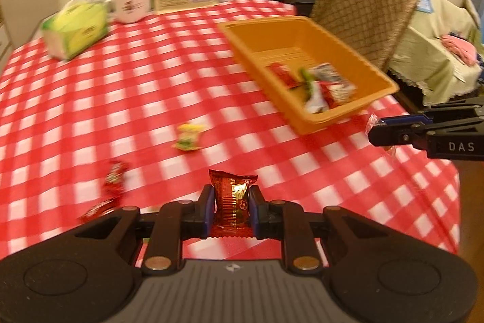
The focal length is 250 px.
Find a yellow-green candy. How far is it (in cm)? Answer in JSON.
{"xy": [190, 137], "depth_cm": 32.2}
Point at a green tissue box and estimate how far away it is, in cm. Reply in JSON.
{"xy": [75, 31], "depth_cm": 42.6}
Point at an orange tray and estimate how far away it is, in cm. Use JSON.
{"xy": [324, 114], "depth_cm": 29.5}
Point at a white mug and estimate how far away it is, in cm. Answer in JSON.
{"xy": [131, 4], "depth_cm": 53.4}
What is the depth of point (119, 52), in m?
0.473
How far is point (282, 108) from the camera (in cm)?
36.4
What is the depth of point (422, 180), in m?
0.312
